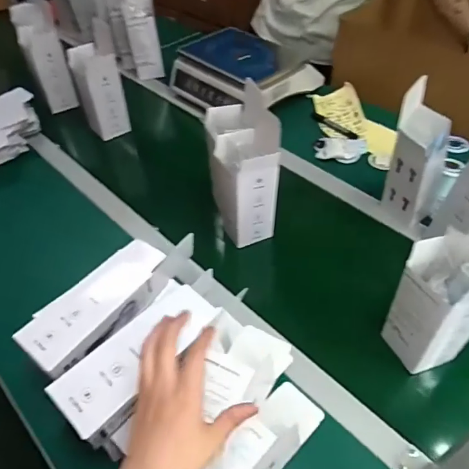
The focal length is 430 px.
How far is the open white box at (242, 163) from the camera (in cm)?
73.8
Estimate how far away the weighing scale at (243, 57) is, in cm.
107.8
